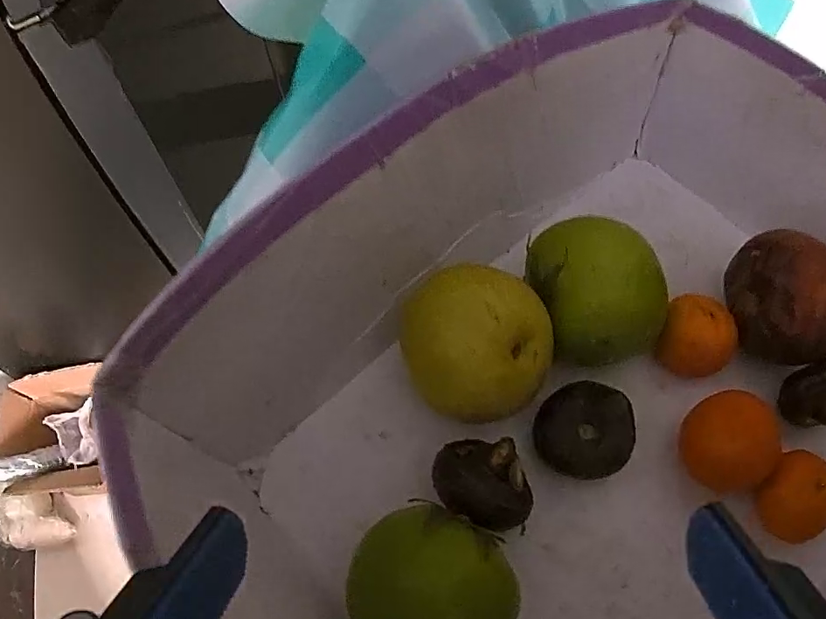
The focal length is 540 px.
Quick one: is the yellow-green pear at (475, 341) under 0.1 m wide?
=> Yes
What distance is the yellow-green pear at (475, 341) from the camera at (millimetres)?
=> 190 mm
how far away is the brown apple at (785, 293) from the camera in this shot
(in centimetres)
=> 20.8 cm
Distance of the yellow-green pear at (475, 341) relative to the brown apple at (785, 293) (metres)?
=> 0.141 m
